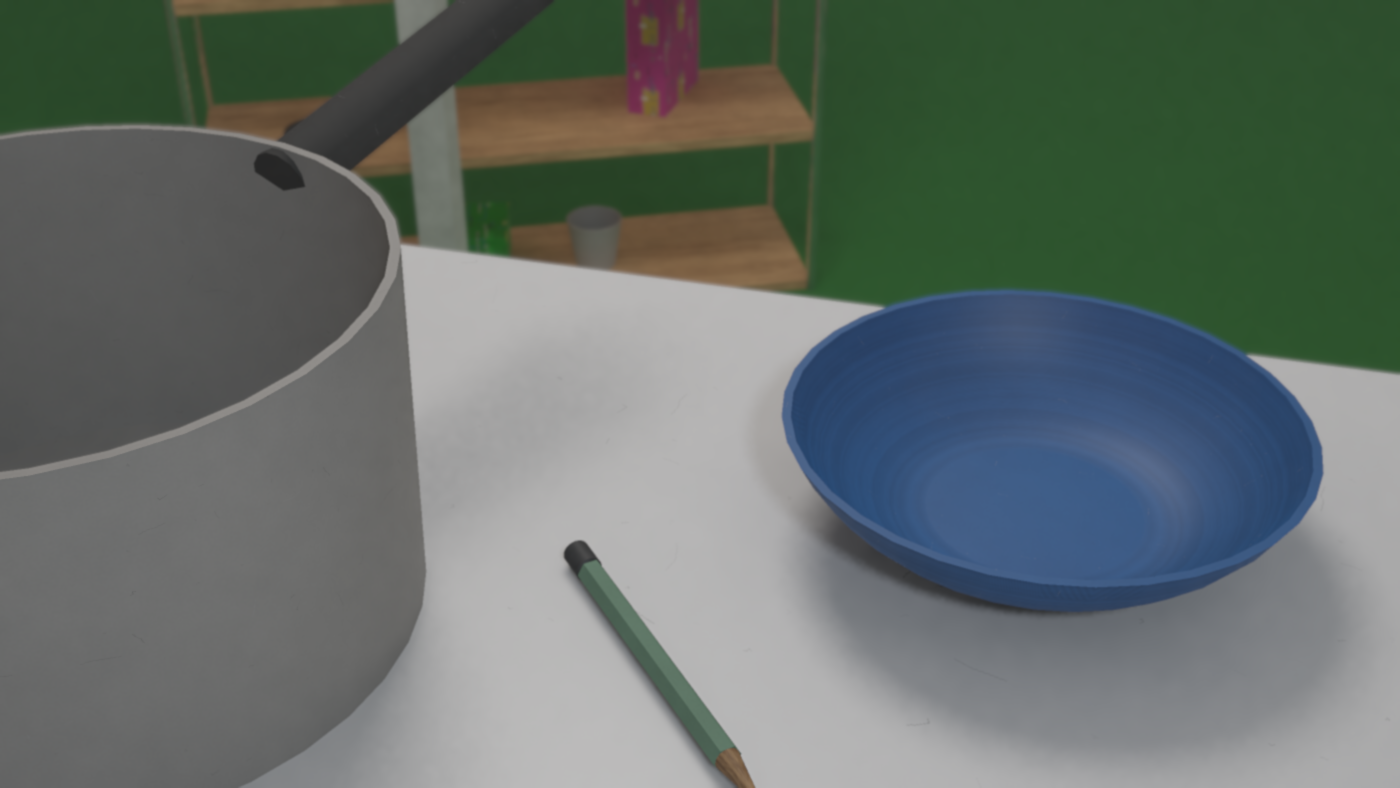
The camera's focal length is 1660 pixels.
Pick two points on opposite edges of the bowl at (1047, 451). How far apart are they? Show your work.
Physical span: about 16.3 cm
Opposite edges: (781, 416), (1319, 487)
Span in the image = sqrt((1319 - 781)^2 + (487 - 416)^2) = 543 px
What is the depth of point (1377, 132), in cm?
306.3
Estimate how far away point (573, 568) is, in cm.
51.8
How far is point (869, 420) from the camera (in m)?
0.57
